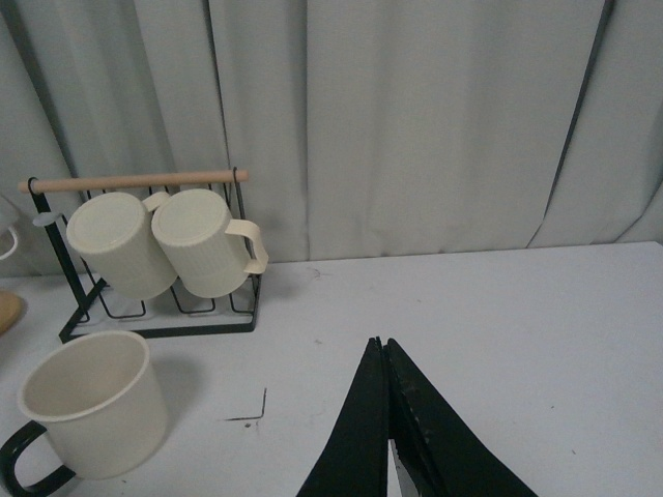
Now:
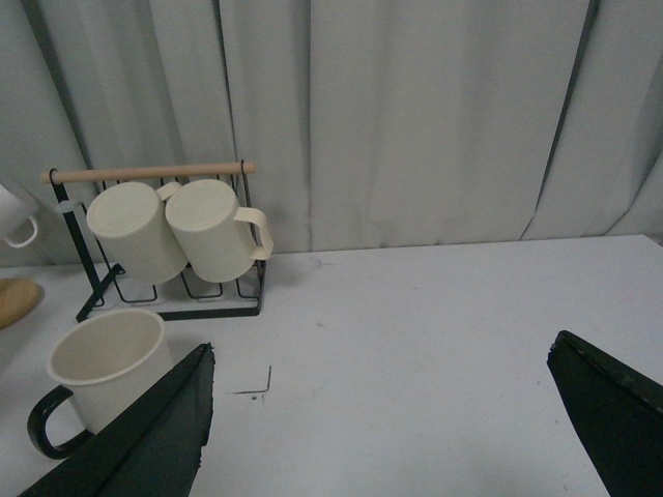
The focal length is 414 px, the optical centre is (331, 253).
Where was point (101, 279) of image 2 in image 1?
[86, 292]
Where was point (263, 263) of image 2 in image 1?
[258, 276]
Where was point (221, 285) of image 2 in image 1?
[213, 300]
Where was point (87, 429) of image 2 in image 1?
[65, 465]
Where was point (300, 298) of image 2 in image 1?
[298, 312]
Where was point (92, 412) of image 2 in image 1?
[69, 449]
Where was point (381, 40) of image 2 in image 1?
[383, 40]
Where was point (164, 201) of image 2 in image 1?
[150, 213]
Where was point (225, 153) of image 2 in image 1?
[217, 159]
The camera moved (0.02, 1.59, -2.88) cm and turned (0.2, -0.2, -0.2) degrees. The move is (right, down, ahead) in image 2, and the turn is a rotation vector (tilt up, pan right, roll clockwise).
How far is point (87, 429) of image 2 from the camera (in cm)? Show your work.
In image 1: (65, 465)
Lens distortion: small
Without the rotation = (65, 465) rotated by (-0.2, 0.2, 0.2) degrees = (66, 465)
Disparity in y = 465 − 429 = 36 px
Pixels from centre = 465 − 253 = 212 px
Depth = (focal length × move down − pixels from centre × move ahead) / disparity = (414 × 1.59 − 212 × (-2.88)) / 36 = (658.26 − (-610.56)) / 36 = 1268.82 / 36 = 35.2 cm
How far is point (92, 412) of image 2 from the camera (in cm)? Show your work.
In image 1: (69, 449)
Lens distortion: small
Without the rotation = (69, 449) rotated by (-0.2, 0.2, 0.2) degrees = (70, 449)
Disparity in y = 449 − 412 = 37 px
Pixels from centre = 449 − 253 = 196 px
Depth = (focal length × move down − pixels from centre × move ahead) / disparity = (414 × 1.59 − 196 × (-2.88)) / 37 = (658.26 − (-564.48)) / 37 = 1222.74 / 37 = 33.0 cm
